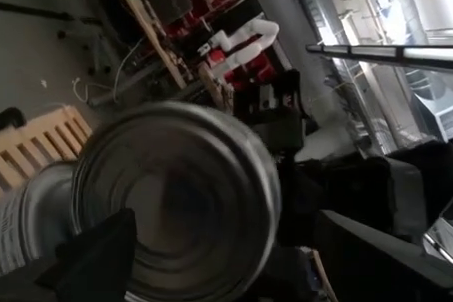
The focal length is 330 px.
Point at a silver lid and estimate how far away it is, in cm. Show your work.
Location: (177, 163)
Endpoints: (121, 115), (242, 291)
Apparent size = √((242 - 121)² + (291 - 115)²) = 214 px
True size ≈ 7.4 cm
Distance = focal length × true size / apparent size = 330 × 7.4 / 214 = 11.4 cm
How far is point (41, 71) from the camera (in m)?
2.422
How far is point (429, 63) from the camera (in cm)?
225.5
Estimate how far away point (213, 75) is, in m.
2.642
